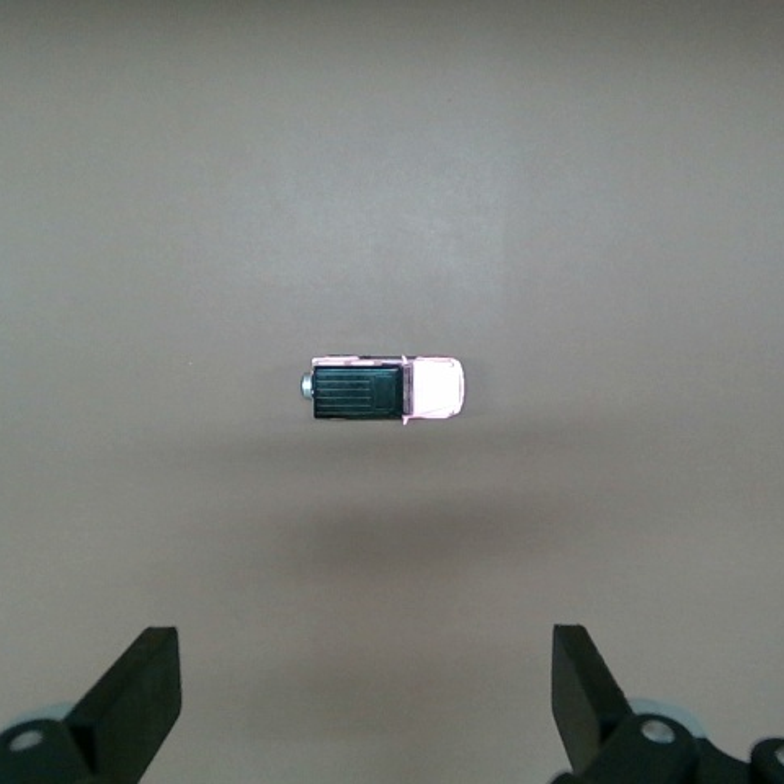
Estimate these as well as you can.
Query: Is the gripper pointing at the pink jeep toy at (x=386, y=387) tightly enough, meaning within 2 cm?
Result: No.
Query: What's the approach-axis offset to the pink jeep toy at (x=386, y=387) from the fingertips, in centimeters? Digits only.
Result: 33.9
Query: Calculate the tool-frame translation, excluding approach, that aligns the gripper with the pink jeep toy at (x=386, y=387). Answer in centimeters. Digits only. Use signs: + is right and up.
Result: -0.6, 4.1
